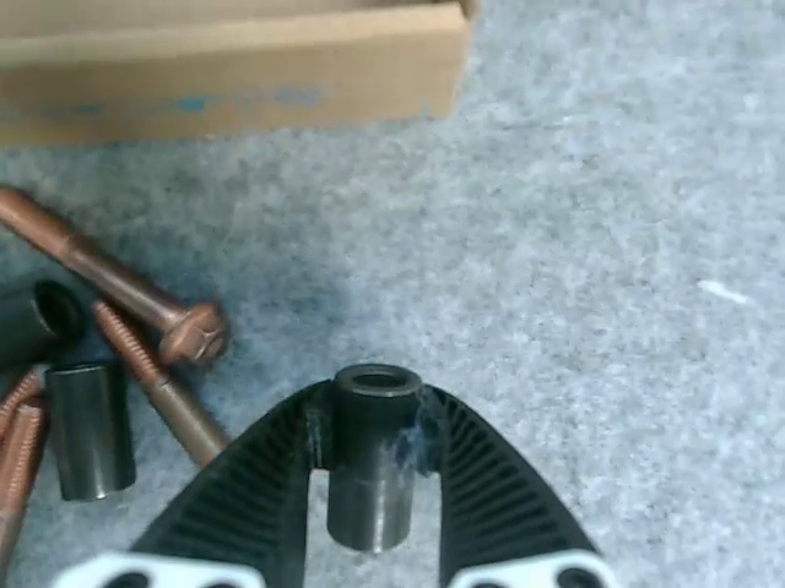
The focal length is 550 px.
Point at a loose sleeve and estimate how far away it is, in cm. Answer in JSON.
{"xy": [88, 429], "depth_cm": 14.0}
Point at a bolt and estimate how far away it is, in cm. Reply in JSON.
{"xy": [124, 288], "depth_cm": 14.6}
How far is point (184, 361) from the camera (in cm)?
15.2
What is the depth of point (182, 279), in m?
0.153
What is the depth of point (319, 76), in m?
0.114
